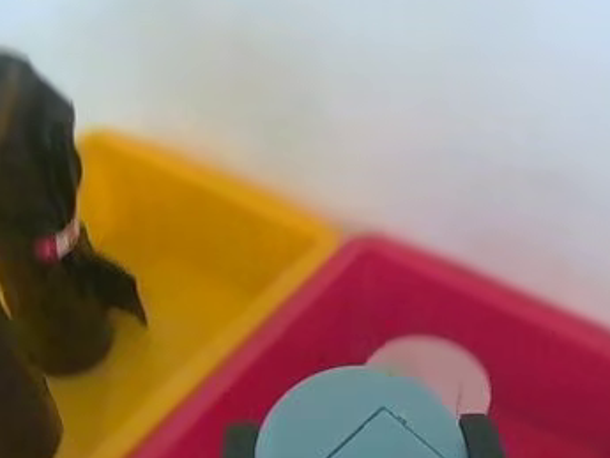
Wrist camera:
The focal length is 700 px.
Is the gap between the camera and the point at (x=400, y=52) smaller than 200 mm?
no

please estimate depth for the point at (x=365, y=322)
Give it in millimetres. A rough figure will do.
361

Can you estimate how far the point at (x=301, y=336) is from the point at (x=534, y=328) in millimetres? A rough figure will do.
105

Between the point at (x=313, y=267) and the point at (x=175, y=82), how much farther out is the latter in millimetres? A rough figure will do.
65

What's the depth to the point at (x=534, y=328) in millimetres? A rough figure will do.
305

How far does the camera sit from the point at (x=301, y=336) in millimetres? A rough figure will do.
315

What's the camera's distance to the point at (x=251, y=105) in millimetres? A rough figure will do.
369

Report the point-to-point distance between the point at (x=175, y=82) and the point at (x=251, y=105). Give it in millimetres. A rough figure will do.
54

